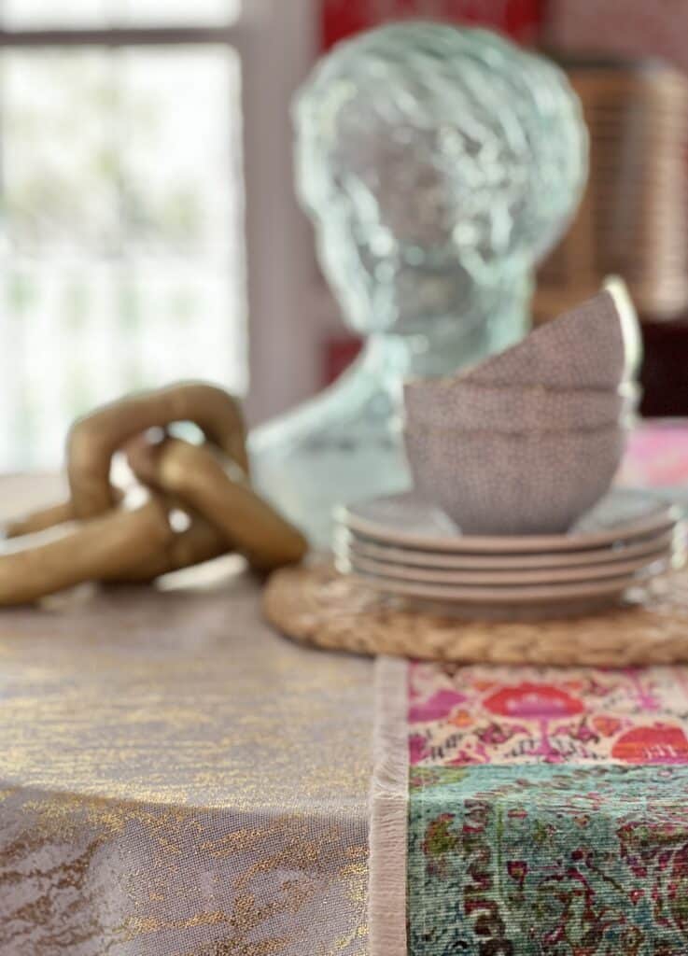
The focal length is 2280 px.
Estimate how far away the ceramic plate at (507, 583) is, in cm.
131.6
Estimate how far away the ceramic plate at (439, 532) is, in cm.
136.8
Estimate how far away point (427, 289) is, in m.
1.68
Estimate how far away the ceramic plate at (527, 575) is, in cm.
131.8
